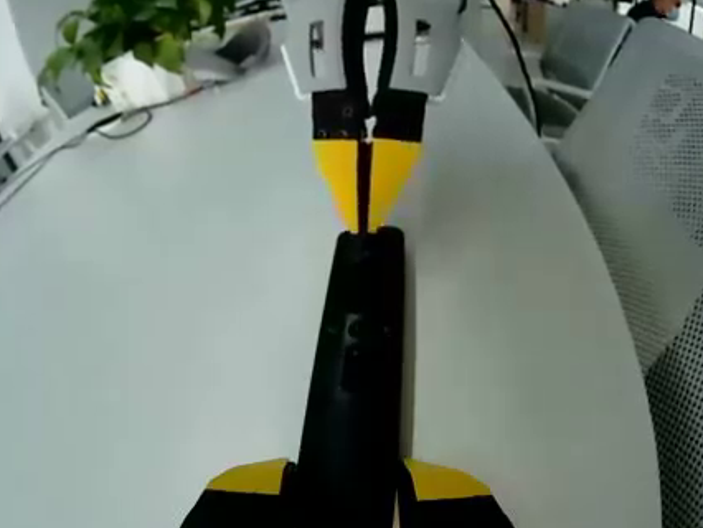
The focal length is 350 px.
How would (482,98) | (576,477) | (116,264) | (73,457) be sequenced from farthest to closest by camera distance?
(482,98)
(116,264)
(73,457)
(576,477)

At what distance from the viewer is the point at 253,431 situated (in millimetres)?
133

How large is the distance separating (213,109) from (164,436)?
424 mm

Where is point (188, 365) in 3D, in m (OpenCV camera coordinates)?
(-0.083, 0.050, 0.158)

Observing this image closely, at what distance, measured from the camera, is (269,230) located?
0.723ft

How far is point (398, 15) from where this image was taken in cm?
11.9

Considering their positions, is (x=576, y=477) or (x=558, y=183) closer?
(x=576, y=477)

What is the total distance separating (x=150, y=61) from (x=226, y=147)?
331 mm

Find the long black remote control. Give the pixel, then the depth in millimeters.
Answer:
(357,390), 131 millimeters

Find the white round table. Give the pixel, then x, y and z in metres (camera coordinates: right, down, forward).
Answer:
[101,340], at (-0.158, 0.045, 0.175)

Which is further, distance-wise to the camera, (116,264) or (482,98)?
(482,98)

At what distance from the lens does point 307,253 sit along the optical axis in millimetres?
201

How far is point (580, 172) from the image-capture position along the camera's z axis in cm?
24.5

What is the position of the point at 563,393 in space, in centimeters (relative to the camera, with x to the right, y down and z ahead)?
(9.3, 5.5, 12.5)

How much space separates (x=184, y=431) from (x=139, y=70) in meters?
0.61

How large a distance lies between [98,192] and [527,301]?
1.405 ft

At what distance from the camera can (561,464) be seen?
105mm

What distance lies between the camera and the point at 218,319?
0.18 m

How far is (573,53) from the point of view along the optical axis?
3.092 ft
